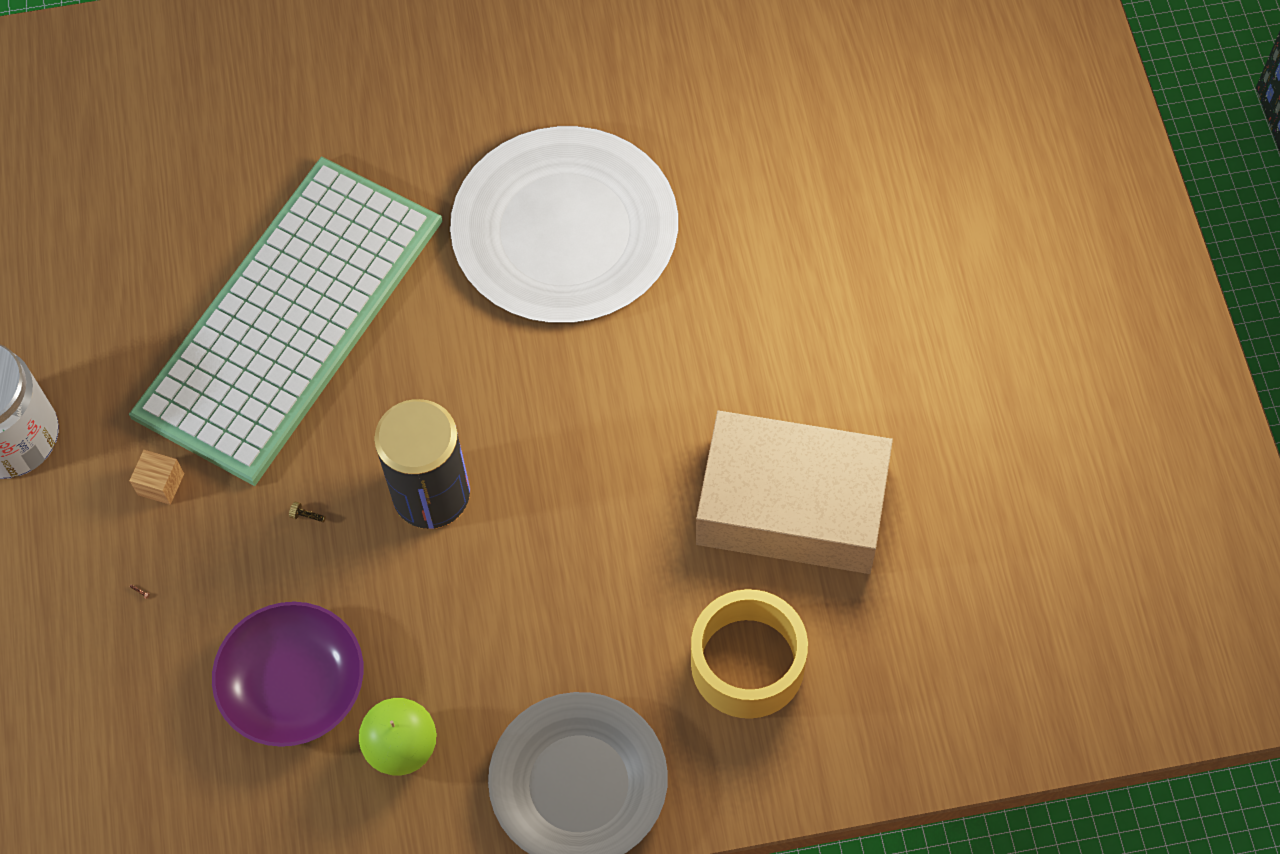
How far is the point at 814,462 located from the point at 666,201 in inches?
12.07

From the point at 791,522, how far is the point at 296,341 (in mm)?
468

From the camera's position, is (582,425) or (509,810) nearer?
(509,810)

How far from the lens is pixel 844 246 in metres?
1.894

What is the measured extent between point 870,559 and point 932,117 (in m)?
0.461

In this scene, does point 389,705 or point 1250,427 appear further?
point 1250,427

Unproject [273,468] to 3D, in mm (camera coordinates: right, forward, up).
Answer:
(-315, 1810, -36)

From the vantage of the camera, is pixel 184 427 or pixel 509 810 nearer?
pixel 509 810

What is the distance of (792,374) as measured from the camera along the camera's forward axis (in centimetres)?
183.9

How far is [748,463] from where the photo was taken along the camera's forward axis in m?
1.741

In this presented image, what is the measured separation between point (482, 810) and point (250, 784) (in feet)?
0.618

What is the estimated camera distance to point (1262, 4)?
295.7 centimetres

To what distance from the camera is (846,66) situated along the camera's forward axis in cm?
197.7

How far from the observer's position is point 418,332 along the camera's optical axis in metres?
1.864

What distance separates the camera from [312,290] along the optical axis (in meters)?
1.869

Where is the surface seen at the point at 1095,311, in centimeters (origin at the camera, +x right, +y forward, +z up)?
(40.2, 186.0, 10.2)

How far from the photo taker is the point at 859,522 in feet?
5.632
